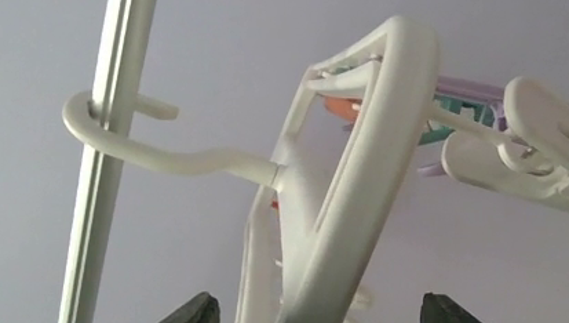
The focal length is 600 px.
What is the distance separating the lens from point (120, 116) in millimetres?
290

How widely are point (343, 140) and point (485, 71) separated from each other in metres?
0.154

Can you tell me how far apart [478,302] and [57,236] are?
0.410 meters

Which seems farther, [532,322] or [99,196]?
[532,322]

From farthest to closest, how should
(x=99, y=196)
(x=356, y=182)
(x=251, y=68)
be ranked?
1. (x=251, y=68)
2. (x=99, y=196)
3. (x=356, y=182)

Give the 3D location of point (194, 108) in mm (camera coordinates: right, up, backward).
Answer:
(-80, 47, -558)

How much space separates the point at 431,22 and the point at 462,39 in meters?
0.033

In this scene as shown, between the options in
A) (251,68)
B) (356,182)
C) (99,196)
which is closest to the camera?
(356,182)

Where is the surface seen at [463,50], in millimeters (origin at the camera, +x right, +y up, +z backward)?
(172, 106, -567)

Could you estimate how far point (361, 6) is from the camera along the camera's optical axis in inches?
22.15

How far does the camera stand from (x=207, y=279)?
22.21 inches

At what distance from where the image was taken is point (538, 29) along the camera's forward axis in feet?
1.872

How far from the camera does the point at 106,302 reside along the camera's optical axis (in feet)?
1.845

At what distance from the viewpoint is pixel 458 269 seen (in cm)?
57.2

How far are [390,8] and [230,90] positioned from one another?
16.7cm

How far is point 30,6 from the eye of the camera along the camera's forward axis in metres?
0.560

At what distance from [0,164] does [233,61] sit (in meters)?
0.231

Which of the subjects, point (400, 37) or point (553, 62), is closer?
point (400, 37)

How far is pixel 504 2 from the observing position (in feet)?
1.865

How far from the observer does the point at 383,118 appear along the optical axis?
124 millimetres

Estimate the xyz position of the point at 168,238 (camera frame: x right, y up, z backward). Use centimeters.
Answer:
(-10.6, -7.2, -56.1)

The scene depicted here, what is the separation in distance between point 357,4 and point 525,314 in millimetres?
347
